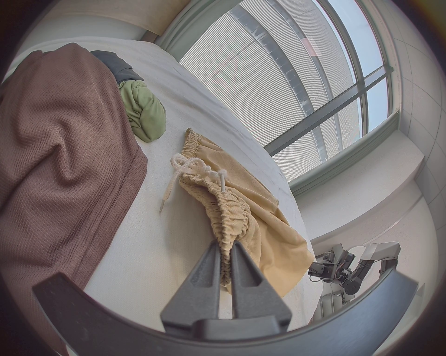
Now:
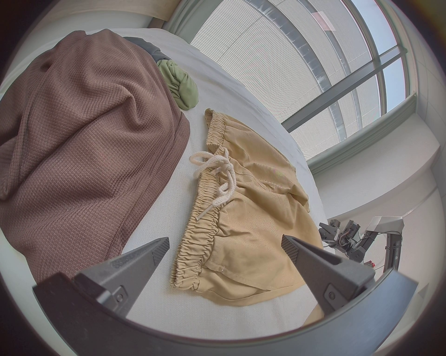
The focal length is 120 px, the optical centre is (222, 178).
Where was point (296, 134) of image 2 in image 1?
[278, 158]
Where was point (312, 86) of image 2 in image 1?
[295, 110]
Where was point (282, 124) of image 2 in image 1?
[265, 147]
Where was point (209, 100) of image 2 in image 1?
[183, 126]
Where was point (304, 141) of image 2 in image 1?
[286, 164]
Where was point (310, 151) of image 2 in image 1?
[292, 173]
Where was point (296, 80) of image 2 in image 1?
[280, 104]
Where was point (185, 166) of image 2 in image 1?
[132, 222]
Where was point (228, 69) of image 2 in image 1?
[214, 90]
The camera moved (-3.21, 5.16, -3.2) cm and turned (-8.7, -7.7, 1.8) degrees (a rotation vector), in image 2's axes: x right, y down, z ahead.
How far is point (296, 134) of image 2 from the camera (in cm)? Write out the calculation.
Same point in image 1: (278, 158)
Lens distortion: too large to triangulate
Depth ≈ 133.6 cm
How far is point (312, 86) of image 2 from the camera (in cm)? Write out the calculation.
Same point in image 1: (295, 110)
Lens distortion: too large to triangulate
Depth ≈ 87.6 cm
